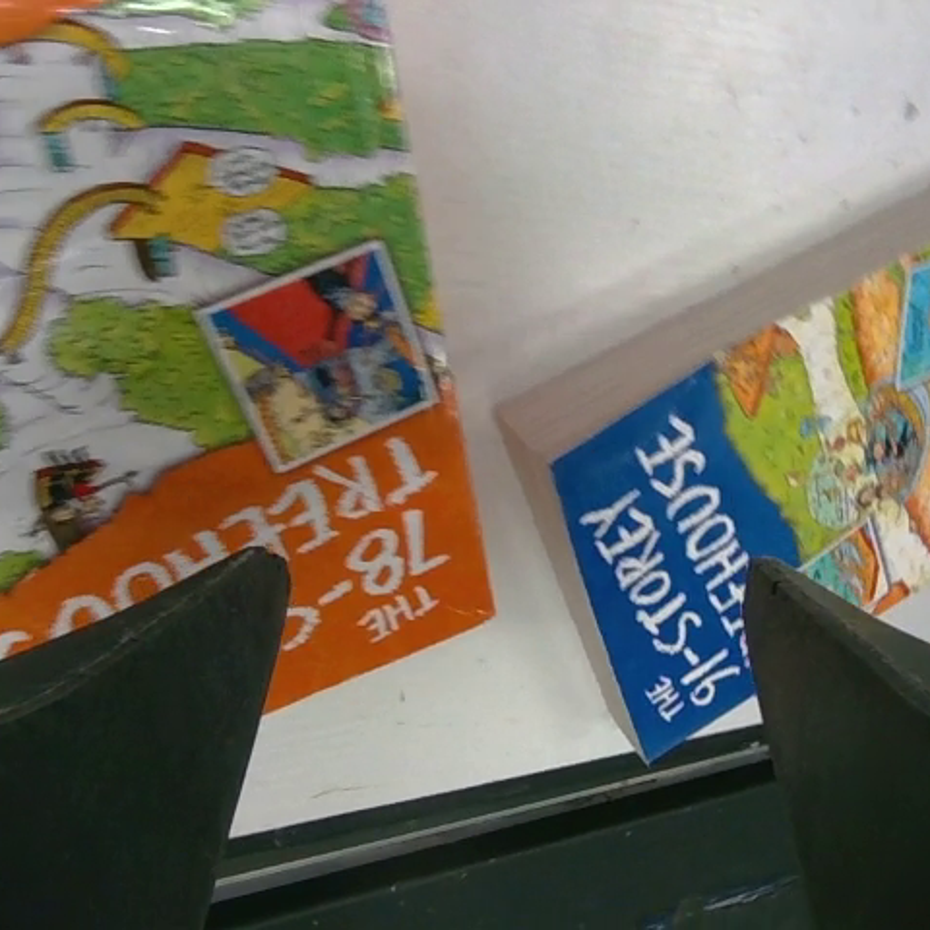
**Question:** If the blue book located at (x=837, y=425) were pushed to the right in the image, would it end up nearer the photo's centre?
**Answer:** no

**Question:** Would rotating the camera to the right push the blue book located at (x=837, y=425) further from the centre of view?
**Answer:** no

